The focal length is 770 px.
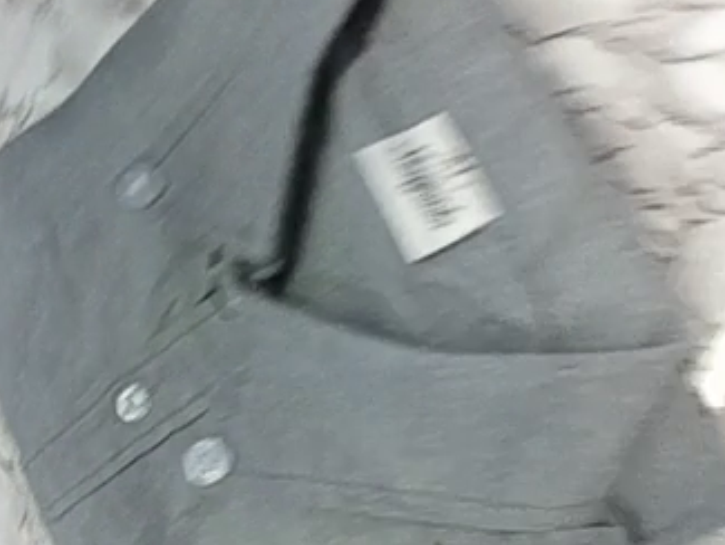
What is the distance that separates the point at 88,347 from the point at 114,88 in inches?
3.89

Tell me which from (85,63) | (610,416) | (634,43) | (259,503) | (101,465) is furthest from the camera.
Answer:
(85,63)

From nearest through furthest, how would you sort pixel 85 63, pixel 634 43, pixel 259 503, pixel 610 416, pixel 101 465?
pixel 610 416
pixel 634 43
pixel 259 503
pixel 101 465
pixel 85 63

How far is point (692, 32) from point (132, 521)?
23.1cm

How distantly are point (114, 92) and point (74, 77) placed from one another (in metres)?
0.06

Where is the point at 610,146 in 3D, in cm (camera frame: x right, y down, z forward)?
(6.7, -3.3, 19.9)

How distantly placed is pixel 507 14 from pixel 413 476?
13.2 cm

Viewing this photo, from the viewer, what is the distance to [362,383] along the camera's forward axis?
0.634 feet

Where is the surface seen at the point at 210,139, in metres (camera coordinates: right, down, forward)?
(-0.047, -0.042, 0.235)

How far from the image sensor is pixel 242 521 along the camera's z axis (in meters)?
0.23

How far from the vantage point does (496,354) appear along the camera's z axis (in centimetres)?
17.8

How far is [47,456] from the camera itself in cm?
26.8

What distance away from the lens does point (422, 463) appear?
187mm

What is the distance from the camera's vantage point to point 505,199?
0.18 m

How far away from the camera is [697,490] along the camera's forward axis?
0.17 metres

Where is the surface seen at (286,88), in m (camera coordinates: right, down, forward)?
(-0.021, -0.053, 0.218)

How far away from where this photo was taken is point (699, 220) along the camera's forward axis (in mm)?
186

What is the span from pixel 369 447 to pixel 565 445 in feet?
0.17

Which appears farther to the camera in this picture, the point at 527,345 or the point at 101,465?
the point at 101,465

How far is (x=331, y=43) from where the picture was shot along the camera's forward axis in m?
0.21

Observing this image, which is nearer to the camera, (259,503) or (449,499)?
(449,499)

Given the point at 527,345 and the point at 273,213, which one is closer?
the point at 527,345

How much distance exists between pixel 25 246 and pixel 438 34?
0.601 feet
